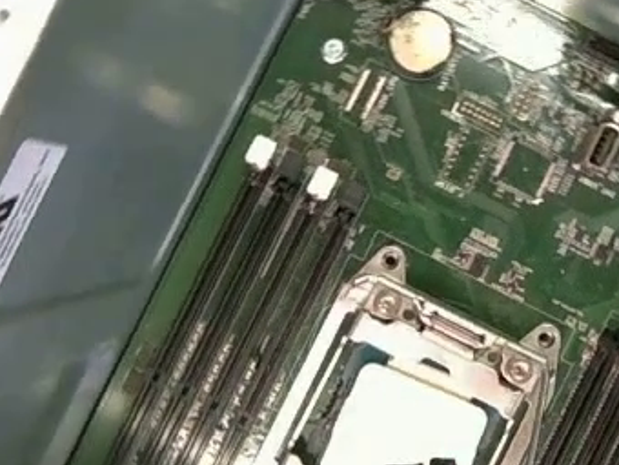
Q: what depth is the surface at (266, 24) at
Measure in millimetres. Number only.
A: 218
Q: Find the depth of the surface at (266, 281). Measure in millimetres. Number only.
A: 232
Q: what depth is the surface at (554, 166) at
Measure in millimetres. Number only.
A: 226
